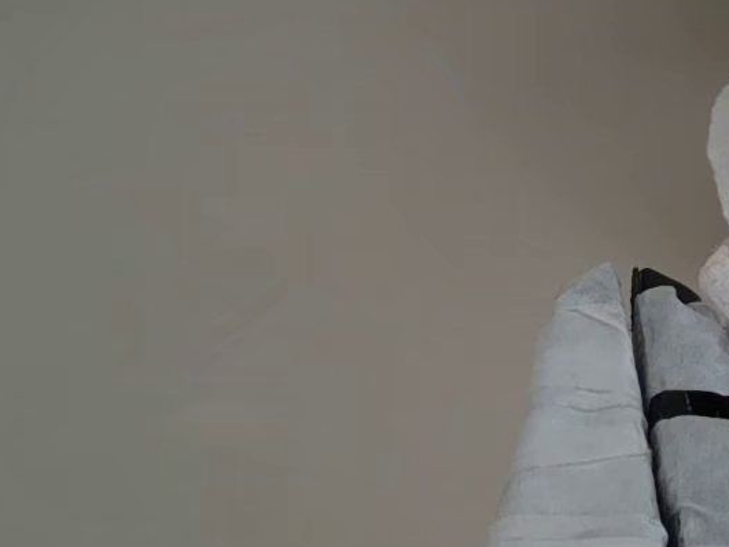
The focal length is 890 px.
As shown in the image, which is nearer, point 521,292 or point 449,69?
point 521,292

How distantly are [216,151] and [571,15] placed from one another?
0.15 m

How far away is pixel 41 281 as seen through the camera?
314 millimetres

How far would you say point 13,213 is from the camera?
1.102 ft

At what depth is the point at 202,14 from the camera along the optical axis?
0.39 m

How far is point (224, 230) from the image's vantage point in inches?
12.36

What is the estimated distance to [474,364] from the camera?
0.26 metres

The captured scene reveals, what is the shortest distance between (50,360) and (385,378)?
0.10 metres

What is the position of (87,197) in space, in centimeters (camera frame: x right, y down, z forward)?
(-9.2, -2.5, 33.4)

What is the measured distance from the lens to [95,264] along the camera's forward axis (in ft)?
1.03

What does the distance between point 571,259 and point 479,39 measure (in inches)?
4.61

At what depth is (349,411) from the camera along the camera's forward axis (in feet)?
0.85

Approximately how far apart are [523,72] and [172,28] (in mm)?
146

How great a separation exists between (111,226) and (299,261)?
6.8 cm

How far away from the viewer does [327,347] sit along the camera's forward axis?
10.83 inches

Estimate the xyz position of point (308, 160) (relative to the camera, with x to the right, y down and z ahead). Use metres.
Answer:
(-0.018, -0.040, 0.328)

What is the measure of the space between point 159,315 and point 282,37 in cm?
13.5

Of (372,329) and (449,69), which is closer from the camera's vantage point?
(372,329)

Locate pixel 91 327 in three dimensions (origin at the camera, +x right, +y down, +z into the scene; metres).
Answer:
(-0.082, 0.017, 0.296)

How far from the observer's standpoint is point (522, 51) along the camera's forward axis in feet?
1.13

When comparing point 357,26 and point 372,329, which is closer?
point 372,329
